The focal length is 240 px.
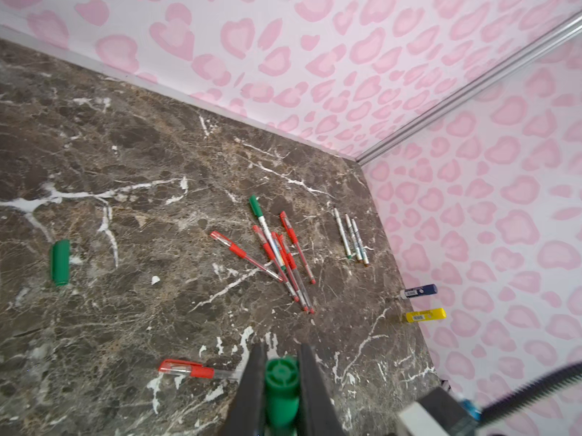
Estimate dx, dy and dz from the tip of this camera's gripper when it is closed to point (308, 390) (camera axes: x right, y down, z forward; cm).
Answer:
(1.0, -0.5, -2.5)

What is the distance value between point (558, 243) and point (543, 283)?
0.098 metres

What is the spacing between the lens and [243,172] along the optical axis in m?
0.471

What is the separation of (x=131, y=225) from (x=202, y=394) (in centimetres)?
21.2

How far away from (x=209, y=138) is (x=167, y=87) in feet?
0.342

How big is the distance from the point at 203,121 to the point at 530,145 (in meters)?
0.805

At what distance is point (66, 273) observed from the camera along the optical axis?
0.764ft

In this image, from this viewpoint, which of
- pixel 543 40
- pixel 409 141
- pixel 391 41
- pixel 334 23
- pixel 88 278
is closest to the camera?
pixel 88 278

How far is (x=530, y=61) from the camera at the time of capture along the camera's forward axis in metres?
0.656

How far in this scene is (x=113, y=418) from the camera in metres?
0.227

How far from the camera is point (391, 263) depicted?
0.790m

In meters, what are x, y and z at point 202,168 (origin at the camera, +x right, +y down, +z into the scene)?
(-0.150, -0.079, 0.407)

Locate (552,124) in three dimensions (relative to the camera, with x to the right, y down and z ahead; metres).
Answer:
(0.642, -0.215, 0.633)

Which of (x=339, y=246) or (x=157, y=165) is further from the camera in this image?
(x=339, y=246)

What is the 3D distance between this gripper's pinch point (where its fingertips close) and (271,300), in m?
0.326

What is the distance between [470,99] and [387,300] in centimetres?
59.7

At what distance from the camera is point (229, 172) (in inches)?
17.50

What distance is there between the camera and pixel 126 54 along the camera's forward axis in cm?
36.4

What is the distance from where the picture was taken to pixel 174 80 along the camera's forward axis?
42.7 centimetres

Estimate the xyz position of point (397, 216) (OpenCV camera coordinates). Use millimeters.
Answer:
(371, -5, 881)

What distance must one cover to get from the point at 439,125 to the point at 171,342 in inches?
35.04

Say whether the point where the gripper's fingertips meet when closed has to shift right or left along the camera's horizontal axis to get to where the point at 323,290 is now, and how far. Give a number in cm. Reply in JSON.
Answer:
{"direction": "right", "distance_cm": 7.2}

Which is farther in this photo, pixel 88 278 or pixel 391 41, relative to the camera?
pixel 391 41

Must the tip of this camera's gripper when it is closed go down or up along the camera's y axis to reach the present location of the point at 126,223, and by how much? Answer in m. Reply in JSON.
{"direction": "up", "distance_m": 0.045}

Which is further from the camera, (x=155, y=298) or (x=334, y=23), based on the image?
(x=334, y=23)

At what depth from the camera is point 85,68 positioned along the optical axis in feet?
1.068

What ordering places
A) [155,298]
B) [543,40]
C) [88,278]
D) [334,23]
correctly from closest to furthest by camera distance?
[88,278] → [155,298] → [334,23] → [543,40]
